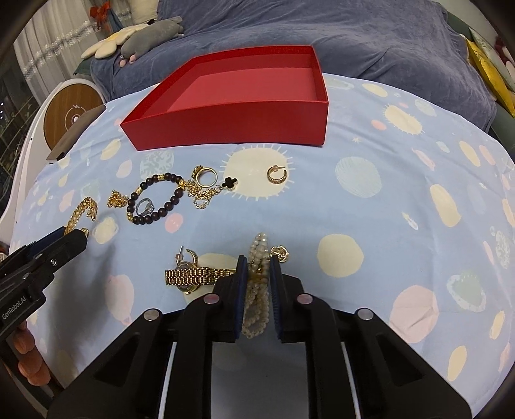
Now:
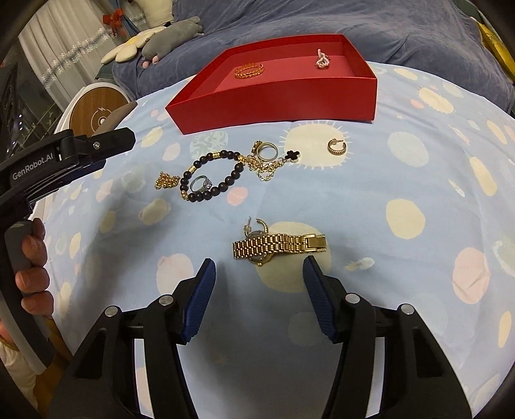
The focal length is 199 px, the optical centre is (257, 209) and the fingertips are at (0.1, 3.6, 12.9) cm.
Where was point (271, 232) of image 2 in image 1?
[199, 263]
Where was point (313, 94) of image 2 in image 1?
[259, 117]
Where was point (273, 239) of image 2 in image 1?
[197, 273]
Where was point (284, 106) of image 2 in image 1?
[231, 128]
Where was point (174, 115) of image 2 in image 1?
[128, 132]
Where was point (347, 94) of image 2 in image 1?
[295, 117]
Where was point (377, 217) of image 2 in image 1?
[308, 253]
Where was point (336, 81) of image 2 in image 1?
[286, 105]
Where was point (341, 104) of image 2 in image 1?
[290, 127]
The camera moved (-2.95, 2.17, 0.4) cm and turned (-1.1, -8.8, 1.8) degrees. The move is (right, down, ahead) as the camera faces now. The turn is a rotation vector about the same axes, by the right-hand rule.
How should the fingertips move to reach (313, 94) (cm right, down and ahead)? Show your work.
Match in image 1: (259, 117)
Lens distortion: too large to triangulate
Estimated depth ≈ 16.0 cm
Right of the camera ≈ 5.2 cm
Down from the camera ≈ -10.8 cm
From the fingertips = (right, down, depth) − fingertips = (5.2, -10.8, 16.0) − (0.1, 3.6, 12.9) = (5.1, -14.4, 3.1) cm
Is that point where the fingertips would close? no
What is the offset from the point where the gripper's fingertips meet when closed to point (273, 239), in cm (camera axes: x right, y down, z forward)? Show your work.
Match in image 1: (197, 273)
Lens distortion: too large to triangulate
Estimated depth ≈ 12.7 cm
Right of the camera = (x − centre x) × depth ÷ focal length = (273 − 257) × 12.7 ÷ 199 = 1.0 cm
Down from the camera = (y − centre y) × depth ÷ focal length = (239 − 209) × 12.7 ÷ 199 = 1.9 cm
From the fingertips = (right, down, depth) − fingertips = (1.0, 1.9, 12.7) − (0.1, 3.6, 12.9) = (0.9, -1.7, -0.2) cm
Is that point where the fingertips would close? maybe
